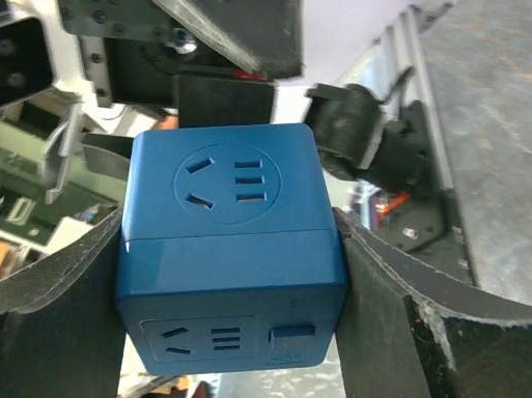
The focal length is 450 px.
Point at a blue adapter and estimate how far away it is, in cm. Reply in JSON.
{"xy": [233, 280], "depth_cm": 10.7}
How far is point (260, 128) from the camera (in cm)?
14.8
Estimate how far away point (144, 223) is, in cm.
12.0
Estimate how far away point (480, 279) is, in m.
0.379
